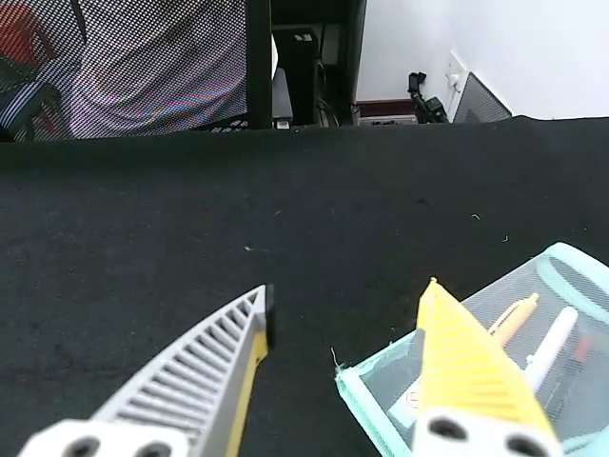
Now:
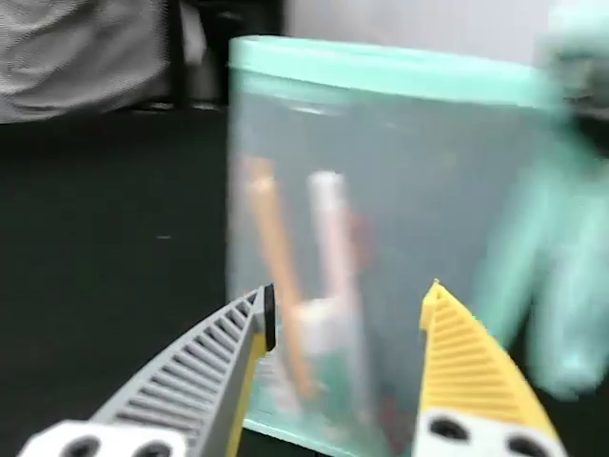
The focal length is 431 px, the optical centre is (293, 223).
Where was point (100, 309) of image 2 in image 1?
[185, 309]
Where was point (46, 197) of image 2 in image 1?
[140, 201]
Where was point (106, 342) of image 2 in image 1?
hidden
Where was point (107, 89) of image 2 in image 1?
[193, 103]
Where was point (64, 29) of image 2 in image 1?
[160, 48]
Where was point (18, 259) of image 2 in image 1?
[115, 257]
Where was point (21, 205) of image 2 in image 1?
[119, 207]
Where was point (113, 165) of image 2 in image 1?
[201, 174]
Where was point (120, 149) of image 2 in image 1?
[207, 160]
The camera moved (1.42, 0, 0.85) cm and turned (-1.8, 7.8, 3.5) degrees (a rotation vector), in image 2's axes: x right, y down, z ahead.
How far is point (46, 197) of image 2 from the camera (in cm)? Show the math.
In image 1: (140, 201)
Lens distortion: small
Corrected for the turn = (140, 201) rotated by (1.8, -7.8, -3.5) degrees = (68, 197)
Shift in x = 68 − 46 = 22 px
Pixels from centre = 68 − 293 = -225 px
Depth = (focal length × move right − pixels from centre × move ahead) ÷ shift = (431 × 1.42 − (-225) × 0.85) ÷ 22 = (612.02 − (-191.25)) ÷ 22 = 803.27 ÷ 22 = 36.5 cm
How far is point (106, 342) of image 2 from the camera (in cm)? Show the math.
In image 1: hidden, so can't triangulate
Estimated depth ≈ 28.8 cm
